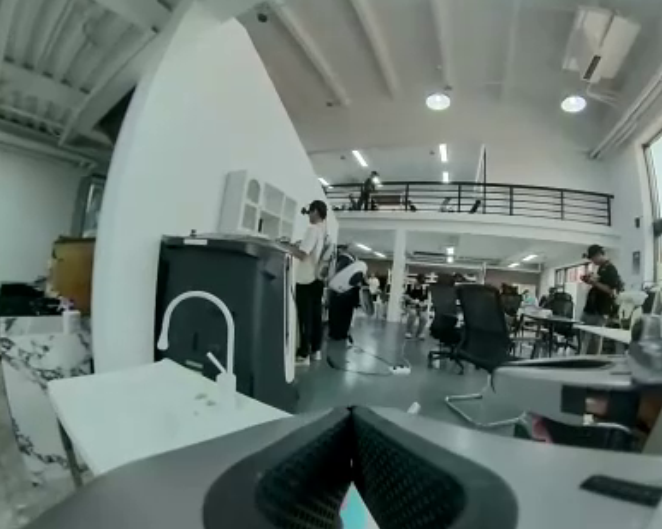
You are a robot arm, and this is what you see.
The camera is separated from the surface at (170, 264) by 1.15 m.
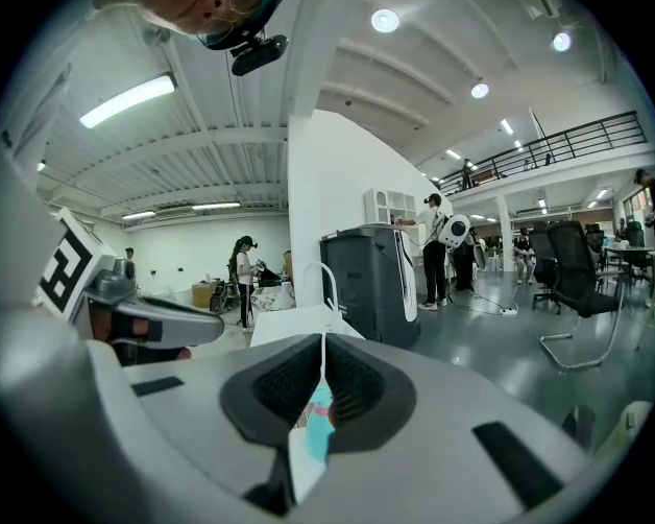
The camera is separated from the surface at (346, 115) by 4.03 m.
